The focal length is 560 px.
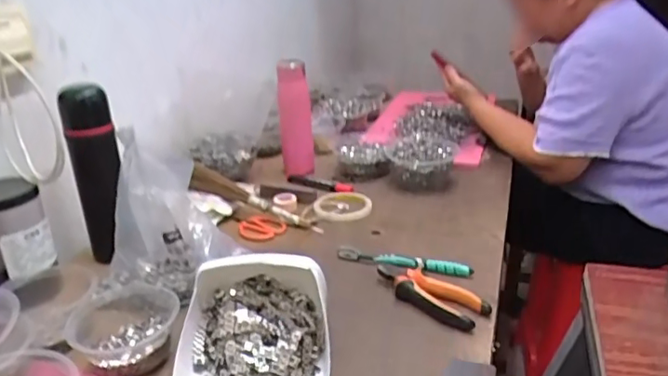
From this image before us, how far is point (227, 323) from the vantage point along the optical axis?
582 mm

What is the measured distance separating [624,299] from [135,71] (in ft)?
2.779

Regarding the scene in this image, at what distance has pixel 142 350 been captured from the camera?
1.884 ft

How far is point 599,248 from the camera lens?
1.447 meters

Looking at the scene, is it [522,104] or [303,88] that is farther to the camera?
[522,104]

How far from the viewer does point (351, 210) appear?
946 mm

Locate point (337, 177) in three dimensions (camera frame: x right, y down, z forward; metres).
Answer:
(0.006, -0.020, 1.070)

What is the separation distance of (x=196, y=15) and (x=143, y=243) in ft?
2.006

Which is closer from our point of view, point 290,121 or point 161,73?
point 161,73

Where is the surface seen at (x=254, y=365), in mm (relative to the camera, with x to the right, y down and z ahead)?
(-78, 175, 552)

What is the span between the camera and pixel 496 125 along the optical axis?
47.98 inches

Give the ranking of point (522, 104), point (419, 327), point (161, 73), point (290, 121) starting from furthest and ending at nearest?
point (522, 104), point (290, 121), point (161, 73), point (419, 327)

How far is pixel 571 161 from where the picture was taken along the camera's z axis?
113.0 centimetres

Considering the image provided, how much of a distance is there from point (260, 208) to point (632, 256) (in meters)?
1.060

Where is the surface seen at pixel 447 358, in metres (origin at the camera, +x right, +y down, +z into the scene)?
(0.119, 0.179, 0.587)

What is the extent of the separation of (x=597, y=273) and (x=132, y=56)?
2.710 ft

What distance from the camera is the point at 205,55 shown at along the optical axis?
1.214 metres

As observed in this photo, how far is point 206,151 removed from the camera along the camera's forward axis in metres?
1.000

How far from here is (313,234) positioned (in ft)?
2.897

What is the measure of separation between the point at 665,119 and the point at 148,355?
102.6 centimetres

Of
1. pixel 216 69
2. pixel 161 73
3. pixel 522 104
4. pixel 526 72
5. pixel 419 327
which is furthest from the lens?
pixel 522 104

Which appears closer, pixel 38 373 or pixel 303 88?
pixel 38 373

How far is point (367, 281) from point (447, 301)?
0.105 meters
